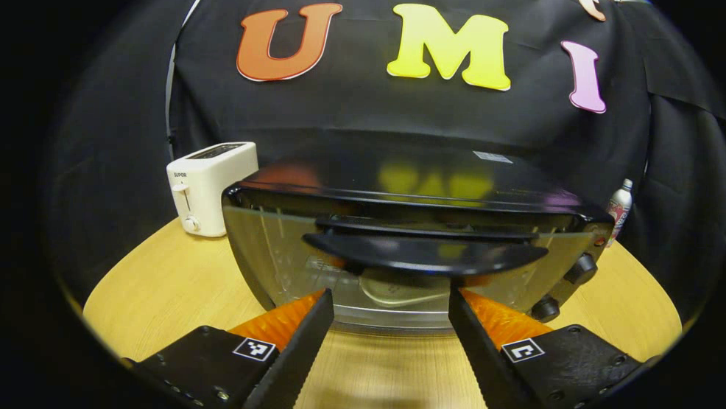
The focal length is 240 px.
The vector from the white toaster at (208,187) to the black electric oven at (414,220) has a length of 0.347m.
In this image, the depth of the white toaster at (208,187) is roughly 0.327m.
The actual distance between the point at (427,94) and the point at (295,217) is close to 0.483m.
